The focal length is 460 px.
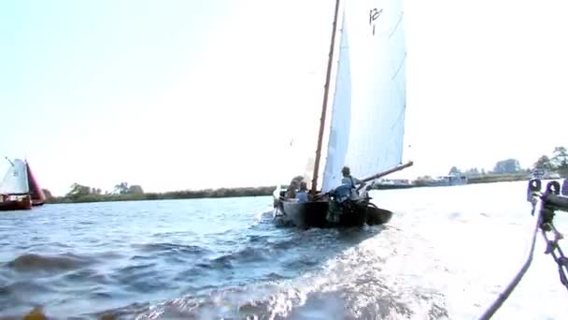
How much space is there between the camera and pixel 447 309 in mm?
5609

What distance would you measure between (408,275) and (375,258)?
175cm

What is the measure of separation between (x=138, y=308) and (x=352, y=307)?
108 inches

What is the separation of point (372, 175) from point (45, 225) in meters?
16.8

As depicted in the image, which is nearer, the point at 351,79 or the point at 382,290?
the point at 382,290

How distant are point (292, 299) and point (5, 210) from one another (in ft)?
170

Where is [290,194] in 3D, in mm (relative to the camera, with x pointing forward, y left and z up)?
(19797, -260, -1458)

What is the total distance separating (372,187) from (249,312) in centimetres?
1339

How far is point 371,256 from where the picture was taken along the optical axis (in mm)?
9703

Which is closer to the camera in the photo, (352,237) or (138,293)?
(138,293)

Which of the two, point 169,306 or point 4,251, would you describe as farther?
point 4,251

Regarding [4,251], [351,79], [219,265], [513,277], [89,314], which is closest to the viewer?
[513,277]

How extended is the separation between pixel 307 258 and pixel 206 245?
171 inches

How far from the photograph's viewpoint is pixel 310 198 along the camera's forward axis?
1675cm

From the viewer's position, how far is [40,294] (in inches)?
271

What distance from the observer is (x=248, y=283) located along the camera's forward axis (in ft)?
24.8

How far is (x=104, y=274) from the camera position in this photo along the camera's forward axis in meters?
8.45

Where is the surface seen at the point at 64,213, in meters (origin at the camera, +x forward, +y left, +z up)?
(39.34, 18.62, -4.57)

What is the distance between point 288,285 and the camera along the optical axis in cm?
717

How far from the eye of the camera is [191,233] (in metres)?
17.5

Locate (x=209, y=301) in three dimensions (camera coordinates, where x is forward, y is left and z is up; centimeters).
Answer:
(629, 101, -192)

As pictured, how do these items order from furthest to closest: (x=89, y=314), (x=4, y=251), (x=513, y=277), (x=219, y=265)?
(x=4, y=251)
(x=219, y=265)
(x=89, y=314)
(x=513, y=277)

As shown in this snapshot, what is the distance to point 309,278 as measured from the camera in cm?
773
